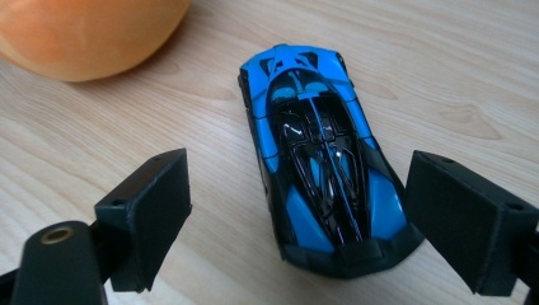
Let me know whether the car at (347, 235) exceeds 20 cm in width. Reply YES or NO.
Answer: NO
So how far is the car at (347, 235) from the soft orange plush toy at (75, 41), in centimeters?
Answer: 16.9 cm or so.
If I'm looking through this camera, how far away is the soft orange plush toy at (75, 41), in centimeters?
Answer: About 14.5 cm from the camera.
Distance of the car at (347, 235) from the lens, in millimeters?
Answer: Close to 123 mm.
